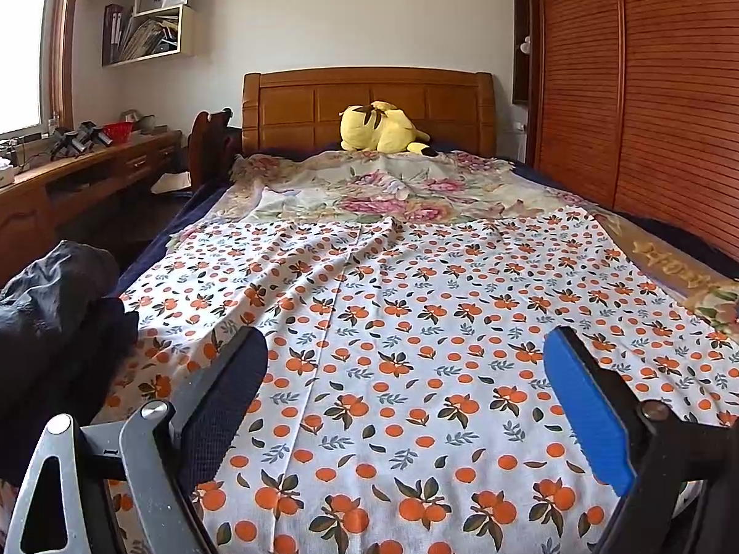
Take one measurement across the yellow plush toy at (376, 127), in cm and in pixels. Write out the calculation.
Physical size ≈ 36.1 cm
Endpoints: (340, 127), (414, 127)
Size in pixels = 414 - 340 = 74 px
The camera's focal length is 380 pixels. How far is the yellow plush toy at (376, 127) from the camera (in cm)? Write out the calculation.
Depth = focal length * physical size / size in pixels = 380 * 36.1 / 74 = 185.4 cm
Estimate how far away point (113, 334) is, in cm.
42.2
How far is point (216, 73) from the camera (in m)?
1.863
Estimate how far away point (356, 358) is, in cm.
52.8
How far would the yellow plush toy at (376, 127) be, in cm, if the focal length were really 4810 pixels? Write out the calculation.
Depth = focal length * physical size / size in pixels = 4810 * 36.1 / 74 = 2346.5 cm
